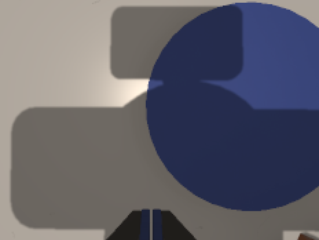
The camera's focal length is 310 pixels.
Query: What's the range from the camera to the coaster seen at [250, 106]?
Result: ~13.9 cm
Query: How far is point [315, 133] from me, looking through this camera?
Result: ~14.1 cm
Query: is point [104, 11] closer than 20 cm to the camera
Result: yes
Query: What is the direct line distance between point [191, 109] and the coaster seen at [250, 106]?
Result: ~2.6 cm
Query: Let me check the distance from point [315, 133] to point [14, 100].
Result: ~13.7 cm
Query: Estimate how far point [104, 11] lies from point [218, 21] in the physical scene.
Result: ~5.2 cm
Query: distance from camera to point [191, 109]?
Result: ~13.9 cm
